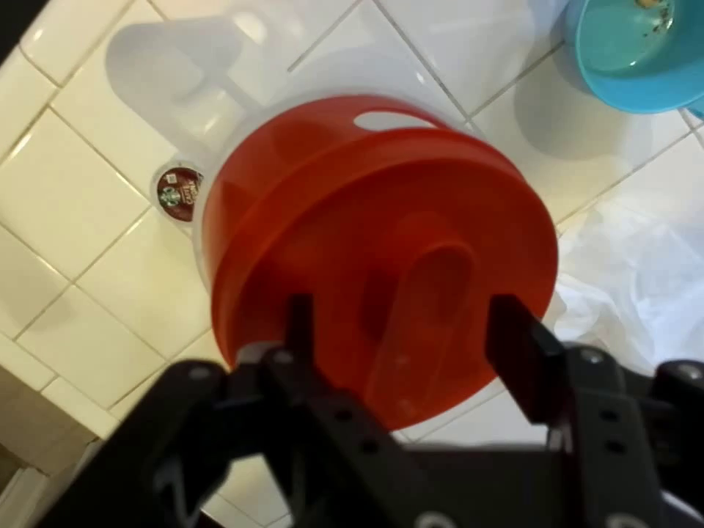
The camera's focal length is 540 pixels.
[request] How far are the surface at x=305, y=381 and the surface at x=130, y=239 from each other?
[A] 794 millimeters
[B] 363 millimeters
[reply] B
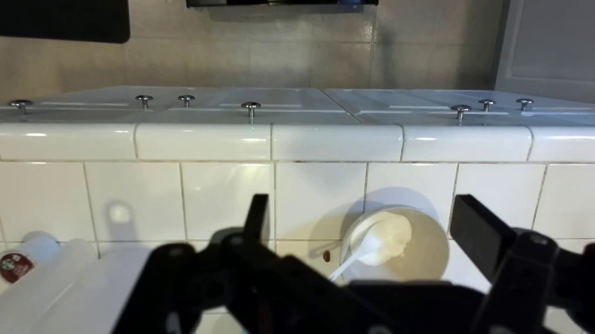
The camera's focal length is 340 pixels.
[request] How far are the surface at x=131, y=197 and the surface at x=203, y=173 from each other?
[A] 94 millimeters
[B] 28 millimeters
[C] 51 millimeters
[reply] A
